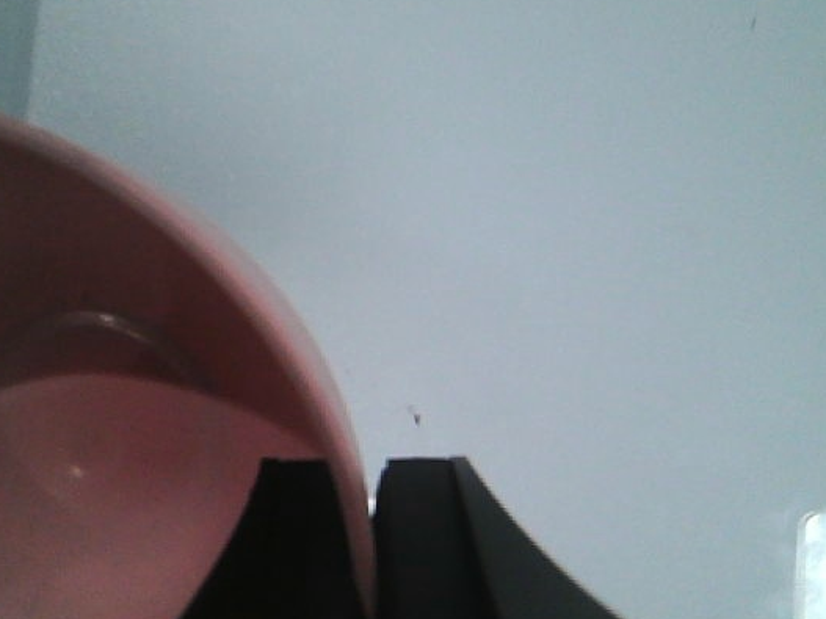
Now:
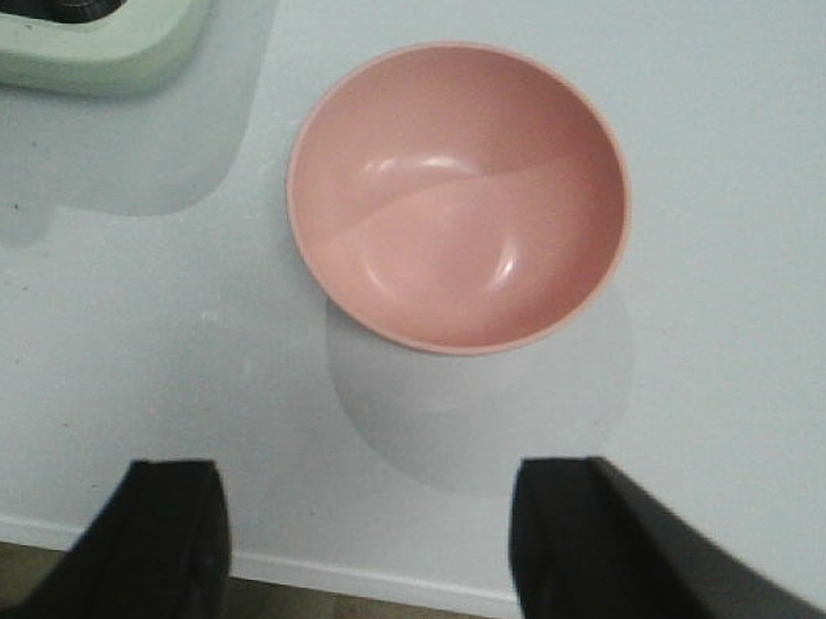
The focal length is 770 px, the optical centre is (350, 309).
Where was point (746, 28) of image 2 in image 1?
[620, 169]
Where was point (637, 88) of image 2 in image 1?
[491, 267]
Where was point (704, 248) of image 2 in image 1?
[565, 468]
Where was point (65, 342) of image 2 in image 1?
out of view
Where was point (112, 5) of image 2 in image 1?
out of view
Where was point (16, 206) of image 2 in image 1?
out of view
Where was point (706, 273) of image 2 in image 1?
[566, 499]
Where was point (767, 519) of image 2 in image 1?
out of view
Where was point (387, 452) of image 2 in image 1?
out of view
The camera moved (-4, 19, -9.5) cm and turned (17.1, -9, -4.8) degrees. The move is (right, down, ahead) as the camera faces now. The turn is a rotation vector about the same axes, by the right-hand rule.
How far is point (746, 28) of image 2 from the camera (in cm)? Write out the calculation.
Same point in image 1: (620, 169)
Lens distortion: small
Without the rotation = (620, 169) rotated by (-17.1, 9, 4.8) degrees = (766, 429)
Disparity in y = 429 - 28 = 401 px
Pixels from centre = 429 - 309 = 120 px
Depth = (focal length * move down - pixels from centre * move ahead) / disparity = (770 * 19 - 120 * (-9.5)) / 401 = (14630 - (-1140)) / 401 = 15770 / 401 = 39.3 cm
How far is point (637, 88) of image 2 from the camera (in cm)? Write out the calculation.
Same point in image 1: (491, 267)
Lens distortion: small
Without the rotation = (491, 267) rotated by (-17.1, 9, 4.8) degrees = (622, 523)
Disparity in y = 523 - 88 = 435 px
Pixels from centre = 523 - 309 = 214 px
Depth = (focal length * move down - pixels from centre * move ahead) / disparity = (770 * 19 - 214 * (-9.5)) / 435 = (14630 - (-2033)) / 435 = 16663 / 435 = 38.3 cm
